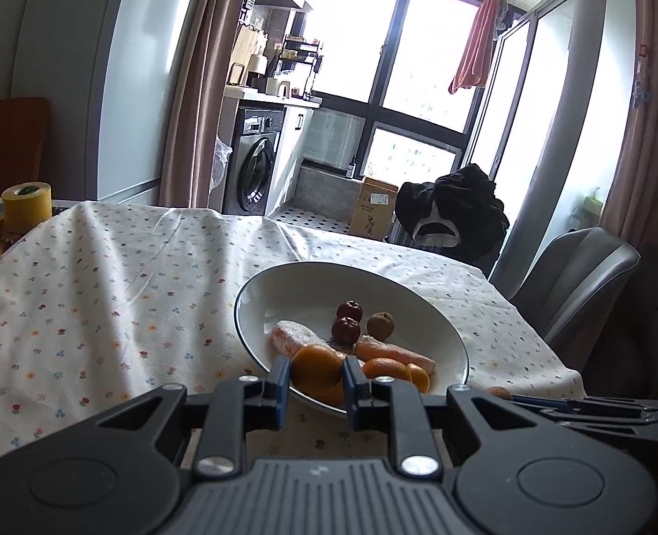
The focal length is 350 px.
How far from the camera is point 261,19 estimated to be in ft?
7.366

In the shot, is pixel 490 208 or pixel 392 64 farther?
pixel 392 64

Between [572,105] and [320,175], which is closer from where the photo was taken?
[572,105]

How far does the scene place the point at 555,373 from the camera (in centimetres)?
35.3

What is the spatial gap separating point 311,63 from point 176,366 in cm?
276.5

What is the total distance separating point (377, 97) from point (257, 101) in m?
1.279

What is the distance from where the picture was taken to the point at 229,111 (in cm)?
143.6

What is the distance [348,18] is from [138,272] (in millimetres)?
2914

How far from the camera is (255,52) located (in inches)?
87.31

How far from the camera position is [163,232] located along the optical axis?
422 mm

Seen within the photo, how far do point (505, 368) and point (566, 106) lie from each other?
1.193 m

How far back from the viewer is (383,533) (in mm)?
41

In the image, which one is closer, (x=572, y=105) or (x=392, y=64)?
(x=572, y=105)

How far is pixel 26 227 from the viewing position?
0.326m

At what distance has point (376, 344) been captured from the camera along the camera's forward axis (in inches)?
11.43

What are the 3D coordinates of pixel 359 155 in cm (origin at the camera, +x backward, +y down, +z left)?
(-278.1, -92.8, -25.7)

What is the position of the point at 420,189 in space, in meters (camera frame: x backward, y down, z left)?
(-1.301, -0.305, -0.356)
